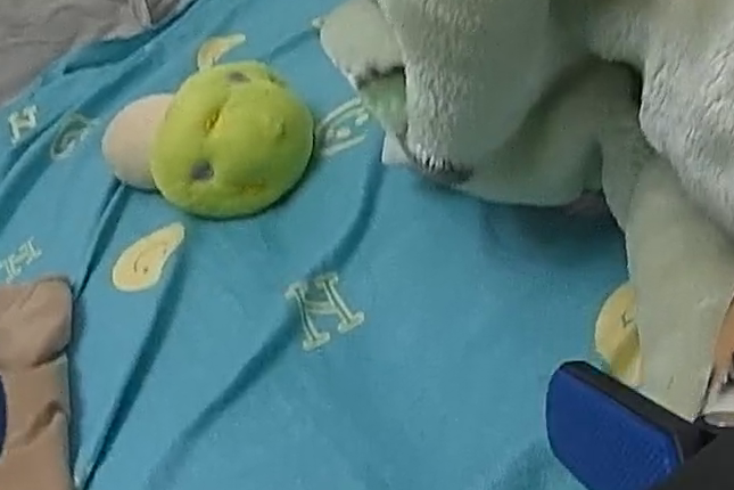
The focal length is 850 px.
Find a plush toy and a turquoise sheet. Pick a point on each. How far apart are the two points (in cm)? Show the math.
Plush toy: at (229, 145), depth ≈ 61.0 cm
Turquoise sheet: at (311, 391), depth ≈ 44.6 cm
Gap in the image plane ≈ 14.7 cm
Depth gap = 61.0 − 44.6 = 16.4 cm
Distance = √(gap in the image plane² + depth gap²) = √(14.7² + 16.4²) = 22.0 cm
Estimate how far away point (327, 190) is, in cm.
60.3
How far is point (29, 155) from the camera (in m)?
0.867
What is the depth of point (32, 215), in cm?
78.4
